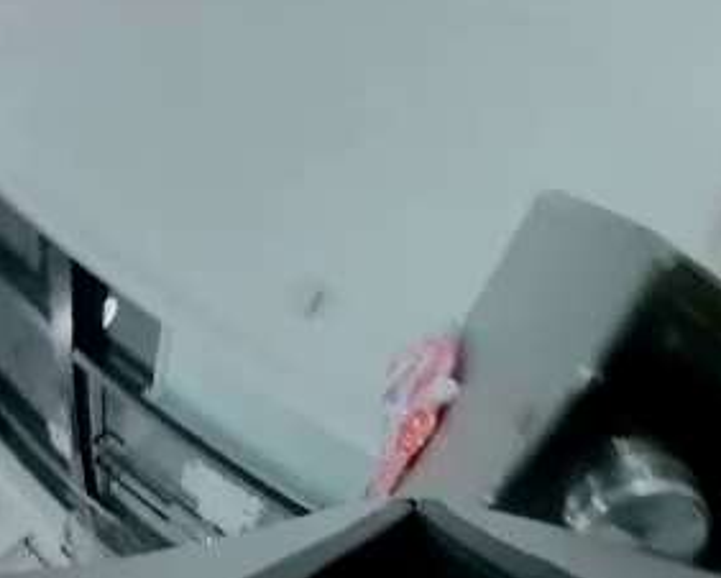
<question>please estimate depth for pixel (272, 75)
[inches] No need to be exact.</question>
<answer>36 in</answer>
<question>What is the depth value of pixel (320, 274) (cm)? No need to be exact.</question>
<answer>103 cm</answer>
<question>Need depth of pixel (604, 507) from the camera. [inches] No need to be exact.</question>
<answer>5 in</answer>
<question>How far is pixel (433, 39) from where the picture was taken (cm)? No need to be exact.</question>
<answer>77 cm</answer>
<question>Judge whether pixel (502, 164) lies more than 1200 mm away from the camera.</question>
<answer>no</answer>
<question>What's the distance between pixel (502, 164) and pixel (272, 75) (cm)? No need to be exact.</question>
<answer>61 cm</answer>
